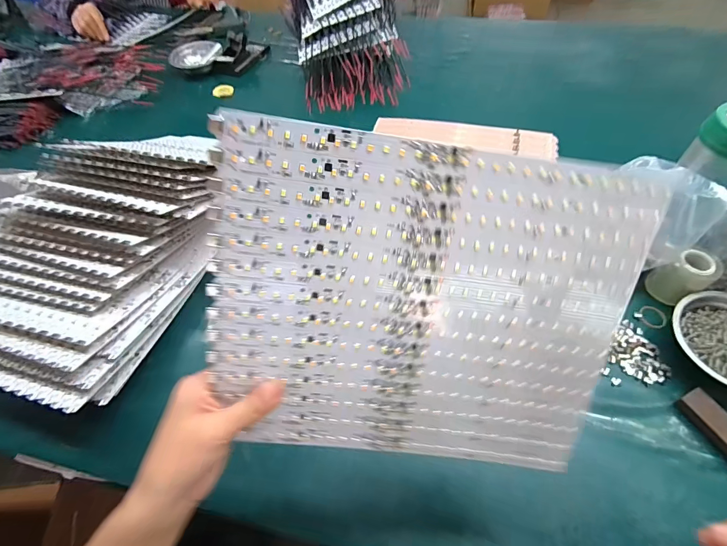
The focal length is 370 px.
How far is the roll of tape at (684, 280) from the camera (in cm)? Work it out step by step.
Edges: (650, 296), (717, 258)
Actual size: about 10.3 cm
Size in the image = sqrt((717 - 650)^2 + (296 - 258)^2) = 77 px
Distance = focal length * actual size / size in the image = 370 * 10.3 / 77 = 49.5 cm
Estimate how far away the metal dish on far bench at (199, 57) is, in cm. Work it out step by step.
Edges: (168, 57), (221, 54)
Actual size: about 14.0 cm
Size in the image = sqrt((221 - 168)^2 + (57 - 54)^2) = 53 px
Distance = focal length * actual size / size in the image = 370 * 14.0 / 53 = 97.7 cm
